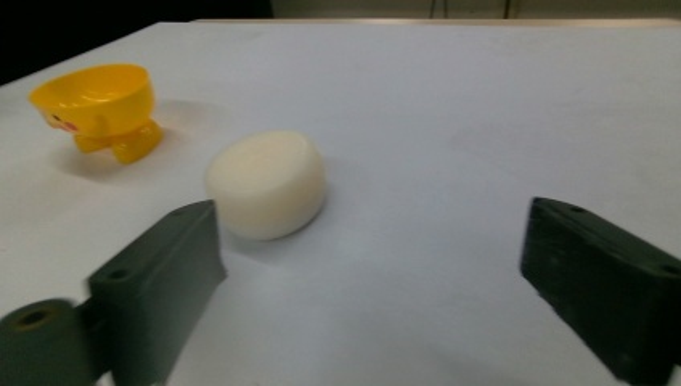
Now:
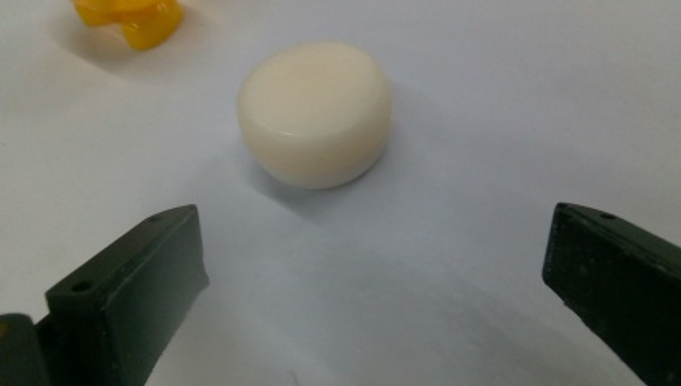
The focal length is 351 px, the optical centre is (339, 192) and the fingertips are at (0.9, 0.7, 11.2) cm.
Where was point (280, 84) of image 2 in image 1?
[236, 162]
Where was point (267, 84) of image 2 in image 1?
[226, 163]
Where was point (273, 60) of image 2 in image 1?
[231, 147]
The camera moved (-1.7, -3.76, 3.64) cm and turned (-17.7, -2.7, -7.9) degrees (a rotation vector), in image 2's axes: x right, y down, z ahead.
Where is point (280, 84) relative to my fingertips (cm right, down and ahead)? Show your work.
Match in image 1: (236, 162)
Lens distortion: small
With the camera's turn undone = (236, 162) rotated by (17.7, 2.7, 7.9) degrees = (259, 33)
Disparity in y = 33 - 84 = -51 px
Pixels from centre = 33 - 192 = -159 px
Depth = (focal length * move down - pixels from centre * move ahead) / disparity = (351 * (-3.76) - (-159) * 3.64) / (-51) = (-1319.76 - (-578.76)) / (-51) = -741 / (-51) = 14.5 cm
Right of the camera = (x - centre x) * depth / focal length = (280 - 339) * 14.5 / 351 = -2.4 cm
Down from the camera = (y - centre y) * depth / focal length = (84 - 192) * 14.5 / 351 = -4.5 cm
Offset = (right, down, depth) - fingertips = (-2.4, -4.5, 14.5) - (0.9, 0.7, 11.2) = (-3.3, -5.2, 3.3) cm
Between the fingers? no
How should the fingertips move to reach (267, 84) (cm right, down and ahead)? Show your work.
Match in image 1: (226, 163)
Lens distortion: small
With the camera's turn undone = (226, 163) rotated by (17.7, 2.7, 7.9) degrees = (249, 33)
Disparity in y = 33 - 84 = -51 px
Pixels from centre = 33 - 192 = -159 px
Depth = (focal length * move down - pixels from centre * move ahead) / disparity = (351 * (-3.76) - (-159) * 3.64) / (-51) = (-1319.76 - (-578.76)) / (-51) = -741 / (-51) = 14.5 cm
Right of the camera = (x - centre x) * depth / focal length = (267 - 339) * 14.5 / 351 = -3.0 cm
Down from the camera = (y - centre y) * depth / focal length = (84 - 192) * 14.5 / 351 = -4.5 cm
Offset = (right, down, depth) - fingertips = (-3.0, -4.5, 14.5) - (0.9, 0.7, 11.2) = (-3.9, -5.2, 3.3) cm
Between the fingers? no
